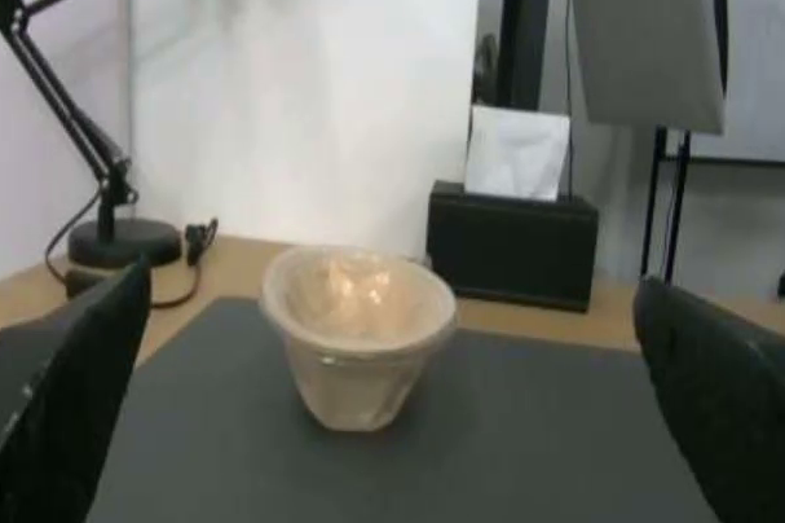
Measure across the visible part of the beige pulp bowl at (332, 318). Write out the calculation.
True size ≈ 14.1 cm
Edge pixels: (266, 273), (418, 376)
Size in pixels = √((418 − 266)² + (376 − 273)²) = 184 px
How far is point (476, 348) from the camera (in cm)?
62.0
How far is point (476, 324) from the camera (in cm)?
68.9
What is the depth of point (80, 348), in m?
0.108
